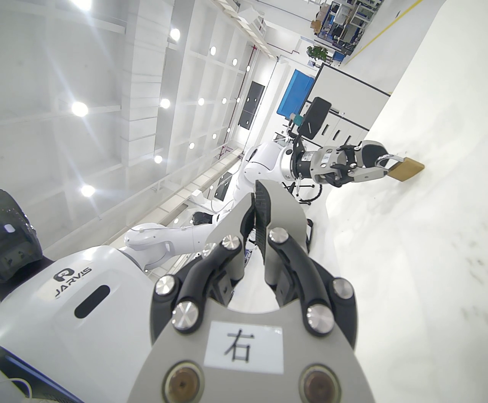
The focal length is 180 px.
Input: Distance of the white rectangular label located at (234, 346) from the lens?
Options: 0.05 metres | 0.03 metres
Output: 0.05 metres
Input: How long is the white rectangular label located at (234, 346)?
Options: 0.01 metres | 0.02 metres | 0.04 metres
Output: 0.02 metres
